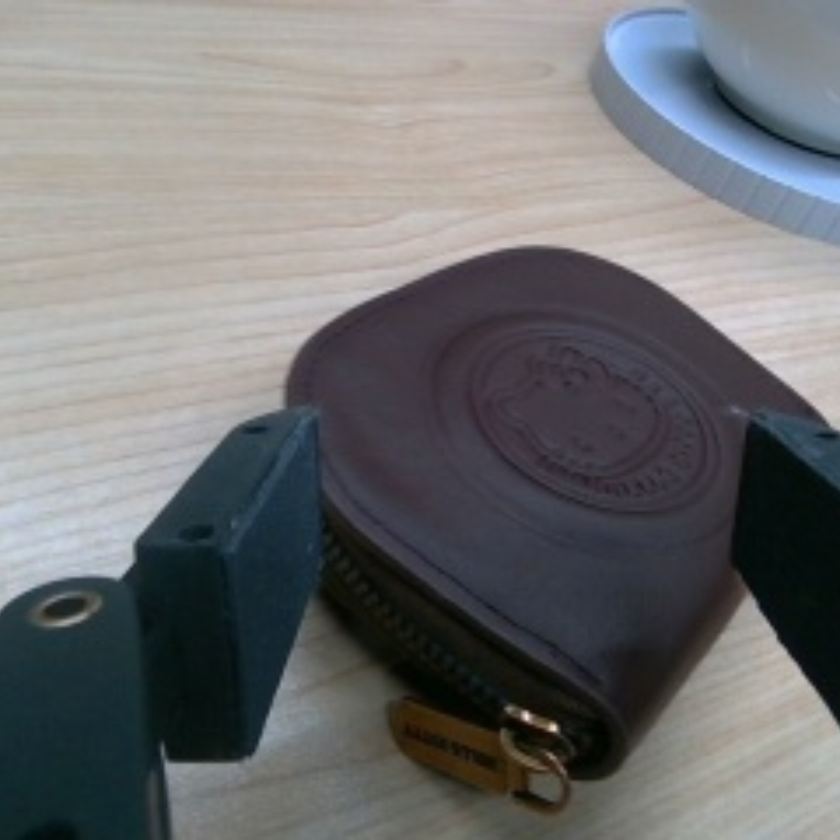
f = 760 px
Query: How wide must the gripper open to fit around the brown zip pouch at x=533, y=397?
A) 0.045m
B) 0.024m
C) 0.084m
D) 0.157m
Result: C
